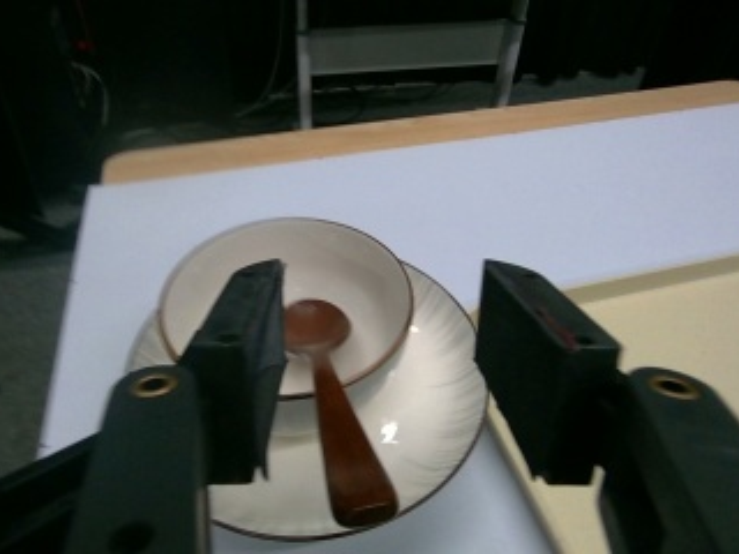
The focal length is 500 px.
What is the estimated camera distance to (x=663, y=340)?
26.4 centimetres

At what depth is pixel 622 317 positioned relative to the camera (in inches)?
10.72

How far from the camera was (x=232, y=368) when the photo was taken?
0.233ft

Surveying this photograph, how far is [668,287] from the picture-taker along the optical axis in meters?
0.29

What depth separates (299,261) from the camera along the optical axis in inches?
10.32

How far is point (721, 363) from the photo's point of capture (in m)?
0.26

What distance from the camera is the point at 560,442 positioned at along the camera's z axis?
77mm
